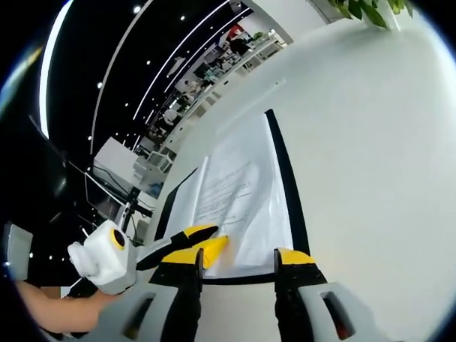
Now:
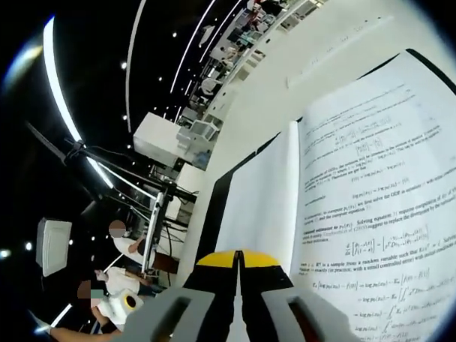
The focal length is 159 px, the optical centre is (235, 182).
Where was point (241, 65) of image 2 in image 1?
[200, 103]
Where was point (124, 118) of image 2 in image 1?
[88, 138]
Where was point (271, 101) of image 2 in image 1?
[205, 143]
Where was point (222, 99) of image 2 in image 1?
[179, 133]
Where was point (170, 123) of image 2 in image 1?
[128, 151]
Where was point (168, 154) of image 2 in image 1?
[124, 182]
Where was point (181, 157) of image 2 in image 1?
[136, 187]
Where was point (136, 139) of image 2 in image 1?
[95, 163]
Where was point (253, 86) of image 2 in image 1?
[202, 126]
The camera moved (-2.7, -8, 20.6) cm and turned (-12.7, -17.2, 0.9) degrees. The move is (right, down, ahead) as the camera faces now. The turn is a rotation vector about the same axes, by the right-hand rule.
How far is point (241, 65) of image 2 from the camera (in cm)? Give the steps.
Match in image 1: (200, 103)
Lens distortion: too large to triangulate
Depth ≈ 191.3 cm
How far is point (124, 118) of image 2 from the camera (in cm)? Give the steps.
Match in image 1: (88, 138)
Lens distortion: too large to triangulate
Depth ≈ 298.1 cm
